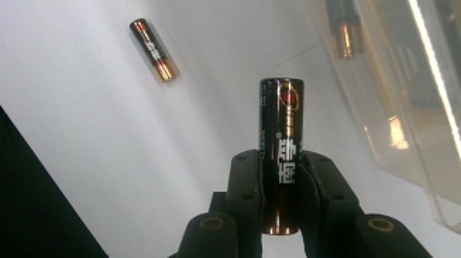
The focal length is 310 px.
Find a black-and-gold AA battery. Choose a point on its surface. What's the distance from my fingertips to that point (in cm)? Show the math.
Where the fingertips would meet: at (278, 187), depth ~ 11.2 cm
Black-and-gold AA battery: at (281, 90), depth ~ 9.8 cm
Forward = object depth - fingertip depth = 9.8 - 11.2 = -1.4 cm
Right of the fingertips ~ 0.0 cm
Down from the fingertips ~ -3.2 cm
Distance = sqrt(forward**2 + right**2 + down**2) = sqrt((-1.4)**2 + 0.0**2 + (-3.2)**2) = 3.5 cm
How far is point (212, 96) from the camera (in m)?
0.264
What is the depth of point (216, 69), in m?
0.260
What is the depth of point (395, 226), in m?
0.073
